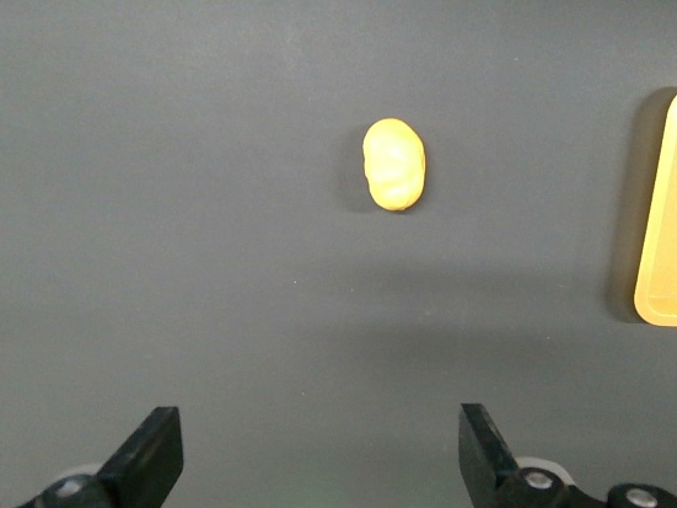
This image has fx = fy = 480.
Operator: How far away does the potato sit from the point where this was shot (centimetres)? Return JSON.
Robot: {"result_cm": 47.0}
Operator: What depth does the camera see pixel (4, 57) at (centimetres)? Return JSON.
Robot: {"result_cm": 52.0}
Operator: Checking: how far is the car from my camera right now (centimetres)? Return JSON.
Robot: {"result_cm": null}
